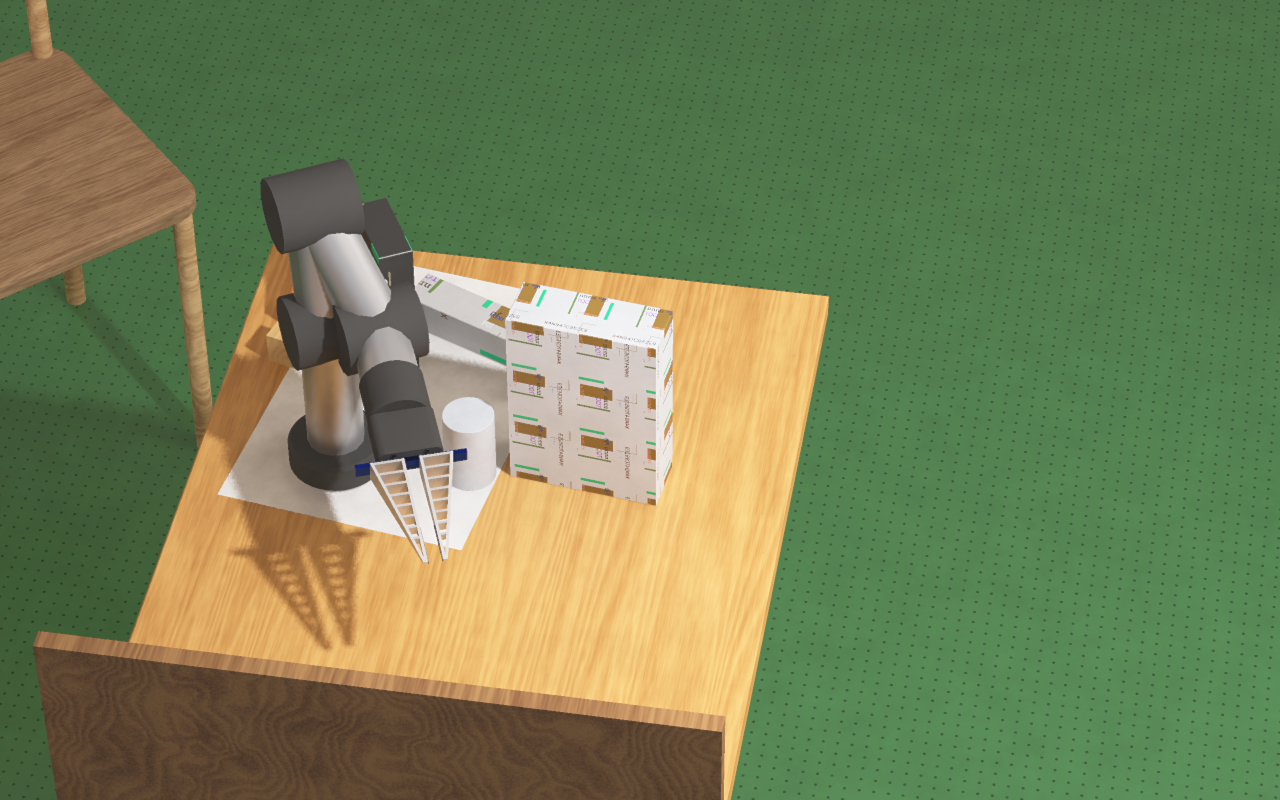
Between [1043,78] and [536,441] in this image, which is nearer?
[536,441]

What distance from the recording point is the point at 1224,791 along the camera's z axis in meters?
5.019

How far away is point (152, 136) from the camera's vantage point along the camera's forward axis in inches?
236.16

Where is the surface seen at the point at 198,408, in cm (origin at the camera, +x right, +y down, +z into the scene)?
(-61.8, 1.2, 542.9)

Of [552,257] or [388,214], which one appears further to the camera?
[552,257]

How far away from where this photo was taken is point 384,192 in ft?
19.354

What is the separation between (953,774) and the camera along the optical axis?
16.539 feet

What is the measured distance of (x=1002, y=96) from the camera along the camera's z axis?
6.065m

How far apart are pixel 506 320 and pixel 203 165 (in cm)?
201.4

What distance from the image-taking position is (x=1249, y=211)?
586.2 centimetres

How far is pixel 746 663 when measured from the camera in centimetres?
397.8

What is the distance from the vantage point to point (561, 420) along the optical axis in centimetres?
409.9

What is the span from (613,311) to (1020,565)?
1.434 meters

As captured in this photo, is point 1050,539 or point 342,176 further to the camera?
point 1050,539

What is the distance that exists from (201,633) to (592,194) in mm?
2000

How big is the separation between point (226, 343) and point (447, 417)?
1585 mm

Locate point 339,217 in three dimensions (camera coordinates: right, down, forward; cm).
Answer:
(-30.6, -18.6, 395.4)
